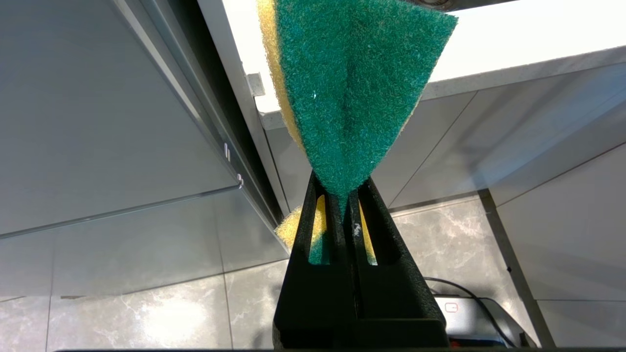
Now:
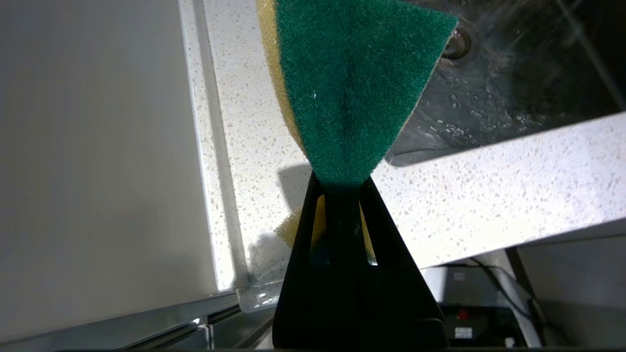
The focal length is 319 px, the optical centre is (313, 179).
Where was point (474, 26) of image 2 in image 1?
out of view
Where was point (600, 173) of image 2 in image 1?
[543, 29]
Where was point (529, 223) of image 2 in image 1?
[488, 58]
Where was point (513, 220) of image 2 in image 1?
[475, 56]
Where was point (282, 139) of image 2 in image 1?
hidden
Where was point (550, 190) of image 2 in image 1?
[504, 39]
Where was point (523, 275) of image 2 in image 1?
[503, 235]
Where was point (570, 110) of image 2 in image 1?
hidden
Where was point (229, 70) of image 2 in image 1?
out of view
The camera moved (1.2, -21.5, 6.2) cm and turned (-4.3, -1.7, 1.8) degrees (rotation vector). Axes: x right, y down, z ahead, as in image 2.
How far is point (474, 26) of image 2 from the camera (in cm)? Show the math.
Match in image 1: out of view, so can't triangulate
Depth: about 61.1 cm
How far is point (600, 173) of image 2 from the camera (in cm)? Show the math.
Match in image 1: (543, 29)
Lens distortion: small
Without the rotation = (543, 29) rotated by (4.3, 1.7, -1.8) degrees = (562, -13)
Parallax in y = -13 - 173 = -186 px
Pixels from centre = -13 - 179 = -192 px
Depth = (focal length * move down - pixels from centre * move ahead) / parallax = (319 * (-21.5) - (-192) * 6.2) / (-186) = (-6858.5 - (-1190.4)) / (-186) = -5668.1 / (-186) = 30.5 cm
